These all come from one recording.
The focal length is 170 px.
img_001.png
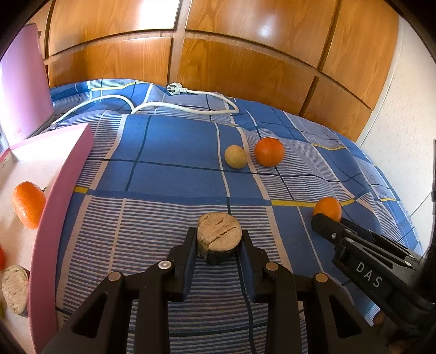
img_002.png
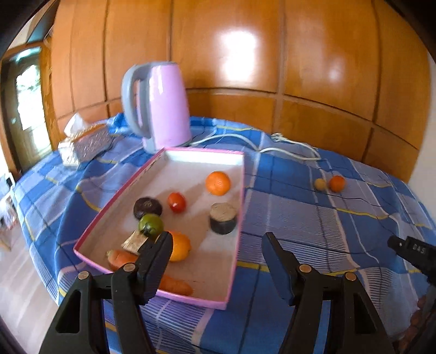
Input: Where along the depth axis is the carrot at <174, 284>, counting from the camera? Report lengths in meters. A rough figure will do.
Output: 0.13
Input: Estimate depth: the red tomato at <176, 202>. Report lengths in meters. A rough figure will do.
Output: 0.23
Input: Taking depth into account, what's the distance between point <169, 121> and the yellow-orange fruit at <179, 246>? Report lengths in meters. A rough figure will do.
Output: 0.32
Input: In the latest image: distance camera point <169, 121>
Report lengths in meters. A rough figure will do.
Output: 0.38
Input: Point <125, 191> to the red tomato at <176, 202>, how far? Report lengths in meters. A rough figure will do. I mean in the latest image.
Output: 0.10
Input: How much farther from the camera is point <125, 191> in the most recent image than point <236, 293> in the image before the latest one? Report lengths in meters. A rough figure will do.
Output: 0.15
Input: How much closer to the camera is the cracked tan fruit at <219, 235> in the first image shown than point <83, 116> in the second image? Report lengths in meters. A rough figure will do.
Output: 0.59
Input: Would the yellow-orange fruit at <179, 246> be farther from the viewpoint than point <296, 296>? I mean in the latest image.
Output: Yes
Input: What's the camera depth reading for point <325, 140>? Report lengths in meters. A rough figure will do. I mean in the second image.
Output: 0.48
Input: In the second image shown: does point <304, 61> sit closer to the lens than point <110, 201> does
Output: No
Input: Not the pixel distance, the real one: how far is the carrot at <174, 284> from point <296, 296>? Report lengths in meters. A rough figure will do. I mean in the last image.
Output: 0.11
